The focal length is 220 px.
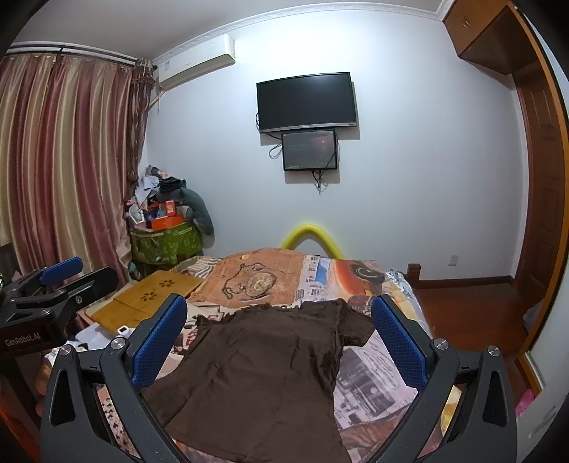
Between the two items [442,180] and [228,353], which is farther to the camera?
[442,180]

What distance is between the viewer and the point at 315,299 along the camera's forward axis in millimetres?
641

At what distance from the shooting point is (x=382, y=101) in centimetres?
126.4

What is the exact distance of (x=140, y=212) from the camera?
175.2 cm

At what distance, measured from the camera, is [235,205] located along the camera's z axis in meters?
1.838

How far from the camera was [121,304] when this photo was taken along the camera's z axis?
2.468 feet

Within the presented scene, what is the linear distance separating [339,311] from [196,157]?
1832 millimetres

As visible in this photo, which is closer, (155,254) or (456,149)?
(456,149)

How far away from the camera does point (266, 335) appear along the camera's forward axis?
0.479m

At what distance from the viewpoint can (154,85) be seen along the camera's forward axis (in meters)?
1.724

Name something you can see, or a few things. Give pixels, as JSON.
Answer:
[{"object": "curtains", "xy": [53, 160]}]

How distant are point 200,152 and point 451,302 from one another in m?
2.534

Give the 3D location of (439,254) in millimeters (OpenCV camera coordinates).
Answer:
(1322, 134, 1443)

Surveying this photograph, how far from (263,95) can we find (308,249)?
4.190 ft

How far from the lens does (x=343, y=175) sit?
1.518m

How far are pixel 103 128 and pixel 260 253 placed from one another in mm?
1905

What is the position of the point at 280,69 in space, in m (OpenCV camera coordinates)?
(0.020, -1.361, 1.394)
